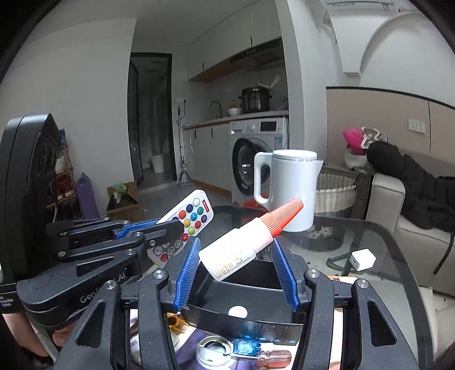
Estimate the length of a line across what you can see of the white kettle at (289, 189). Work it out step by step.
Real size ~ 19.3 cm
Edges: (253, 185), (316, 193)
Apparent size = sqrt((316 - 253)**2 + (193 - 185)**2) = 64 px
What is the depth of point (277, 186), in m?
0.49
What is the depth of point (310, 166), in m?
0.43
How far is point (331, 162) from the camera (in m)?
1.43
